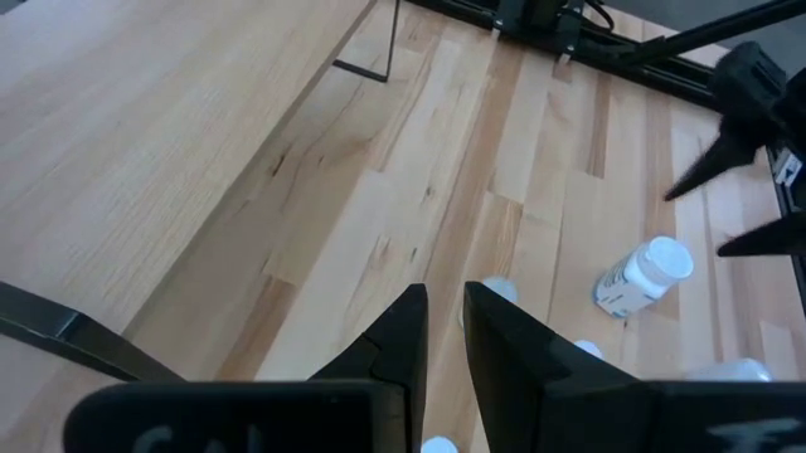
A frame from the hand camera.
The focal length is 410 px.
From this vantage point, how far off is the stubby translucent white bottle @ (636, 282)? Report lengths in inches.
roughly 13.7 in
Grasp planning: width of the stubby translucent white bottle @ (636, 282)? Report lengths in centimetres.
roughly 4.3 cm
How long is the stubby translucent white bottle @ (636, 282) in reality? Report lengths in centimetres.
roughly 9.1 cm
